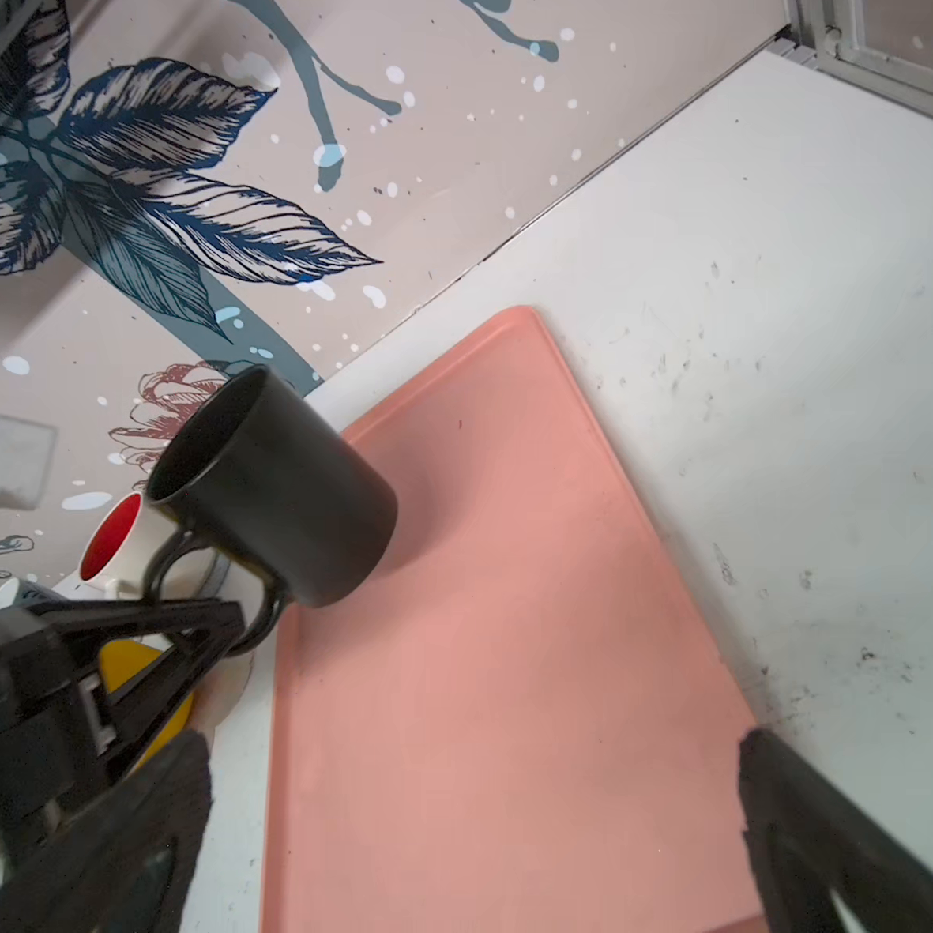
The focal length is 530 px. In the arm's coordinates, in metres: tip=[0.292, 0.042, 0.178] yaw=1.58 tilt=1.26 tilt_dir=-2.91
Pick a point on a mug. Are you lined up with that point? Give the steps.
Mug: at (284, 493)
Spot straight below the gripper: (721, 856)
Gap right in the picture ≈ -0.124 m
Gap up in the picture ≈ 0.126 m
Picture right, in the arm's axes = (cos(yaw), sin(yaw)) = (cos(1.58), sin(1.58)) = (-0.009, 1.000)
Picture up, in the arm's axes = (-sin(yaw), cos(yaw)) = (-1.000, -0.009)
Move = gap right × picture right + gap up × picture up = -0.124 × (-0.009, 1.000) + 0.126 × (-1.000, -0.009) = (-0.125, -0.125) m
Target = tip + move = (0.292, 0.042) + (-0.125, -0.125) = (0.167, -0.083) m
Length of the move = √((-0.125)² + (-0.125)²) = 0.177 m
Lined up (within 0.02 m)? 0.177 ≥ 0.02, so no
